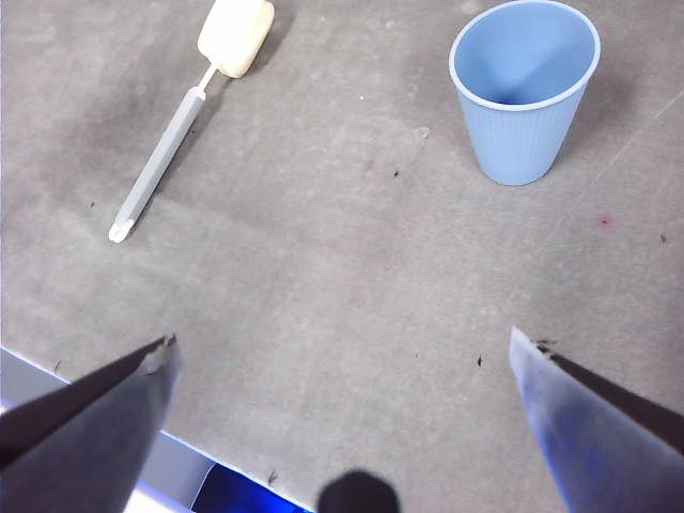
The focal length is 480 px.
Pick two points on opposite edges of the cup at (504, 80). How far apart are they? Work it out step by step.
Physical span ≈ 8.2 cm
Endpoints: (449, 56), (574, 112)
Apparent span = √((574 - 449)² + (112 - 56)²) = 137 px
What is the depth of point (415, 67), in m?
0.436
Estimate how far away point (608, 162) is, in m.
0.357
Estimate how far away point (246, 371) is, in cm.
36.8
